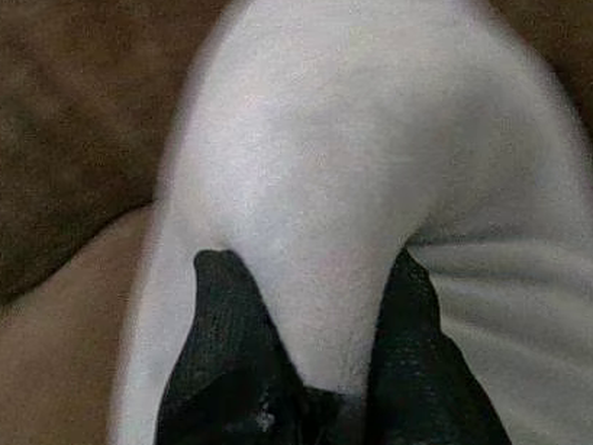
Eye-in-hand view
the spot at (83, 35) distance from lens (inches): 18.4
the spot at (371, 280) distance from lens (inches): 2.7
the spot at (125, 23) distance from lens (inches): 17.8
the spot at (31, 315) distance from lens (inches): 24.0
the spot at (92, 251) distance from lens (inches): 24.2
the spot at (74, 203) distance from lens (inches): 22.4
